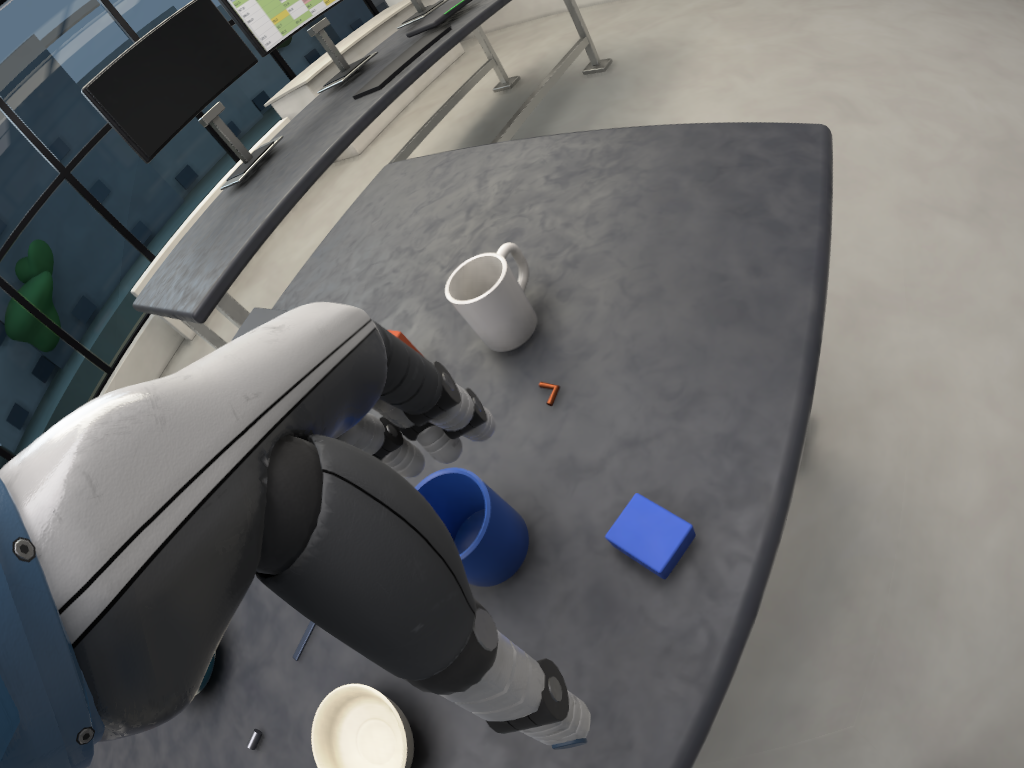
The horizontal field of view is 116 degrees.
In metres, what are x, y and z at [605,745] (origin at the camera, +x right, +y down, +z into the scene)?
(0.063, 0.244, 0.276)

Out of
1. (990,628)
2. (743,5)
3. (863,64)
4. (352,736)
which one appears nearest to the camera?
(352,736)

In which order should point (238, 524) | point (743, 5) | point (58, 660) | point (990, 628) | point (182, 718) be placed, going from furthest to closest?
1. point (743, 5)
2. point (990, 628)
3. point (182, 718)
4. point (238, 524)
5. point (58, 660)

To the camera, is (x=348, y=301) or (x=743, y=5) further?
(x=743, y=5)

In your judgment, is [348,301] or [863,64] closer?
[348,301]

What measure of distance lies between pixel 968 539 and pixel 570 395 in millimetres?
992

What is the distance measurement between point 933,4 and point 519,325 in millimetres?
3731

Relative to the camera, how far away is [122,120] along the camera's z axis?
1154 mm

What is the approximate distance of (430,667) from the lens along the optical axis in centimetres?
11.3

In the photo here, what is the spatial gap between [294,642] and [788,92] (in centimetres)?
247.4

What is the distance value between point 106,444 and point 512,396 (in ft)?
1.38

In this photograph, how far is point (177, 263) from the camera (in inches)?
57.02

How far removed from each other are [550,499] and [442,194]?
0.57 m

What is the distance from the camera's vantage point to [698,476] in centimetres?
35.8

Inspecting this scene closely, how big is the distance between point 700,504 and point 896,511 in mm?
856

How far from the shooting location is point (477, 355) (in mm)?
531

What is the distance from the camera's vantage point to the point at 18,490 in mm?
52

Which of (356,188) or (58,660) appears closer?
(58,660)

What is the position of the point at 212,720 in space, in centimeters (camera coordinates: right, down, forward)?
(-33.5, 37.6, 40.7)

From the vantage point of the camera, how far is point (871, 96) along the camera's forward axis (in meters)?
1.51

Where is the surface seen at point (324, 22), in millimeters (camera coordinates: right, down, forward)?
(-791, -1526, 1650)

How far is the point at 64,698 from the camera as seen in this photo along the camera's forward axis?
0.135 ft

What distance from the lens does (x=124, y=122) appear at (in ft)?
3.81
